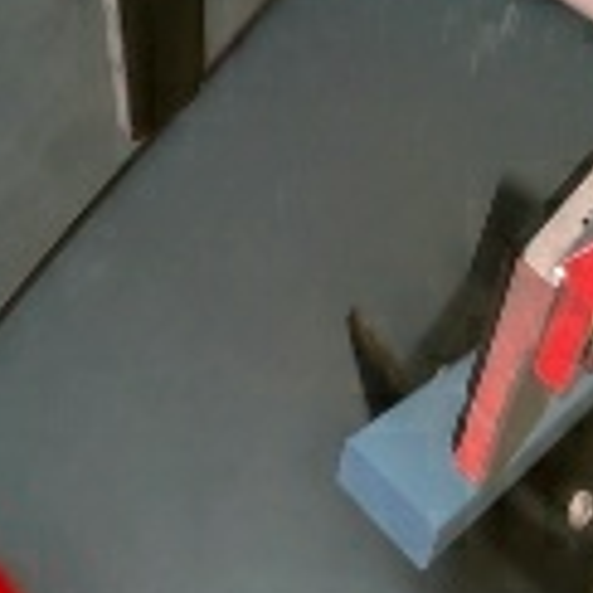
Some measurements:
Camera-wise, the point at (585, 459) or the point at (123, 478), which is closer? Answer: The point at (585, 459)
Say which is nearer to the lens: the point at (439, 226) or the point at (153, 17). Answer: The point at (153, 17)
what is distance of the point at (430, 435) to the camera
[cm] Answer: Approx. 27.2 centimetres
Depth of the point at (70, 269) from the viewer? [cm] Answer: Approx. 46.5 centimetres
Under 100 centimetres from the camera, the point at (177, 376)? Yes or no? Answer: Yes
